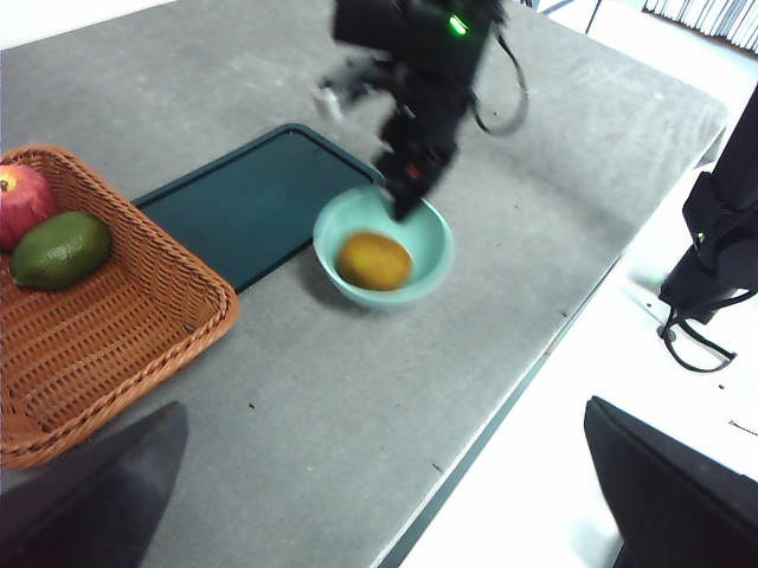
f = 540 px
> fingertips to the green fruit, forward component along the gripper's axis only?
~12.8 in
> Report fingertip-to-bowl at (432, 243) range.
~16.1 in
> Test item: indicate whether the green fruit is located left or right of the gripper.
Left
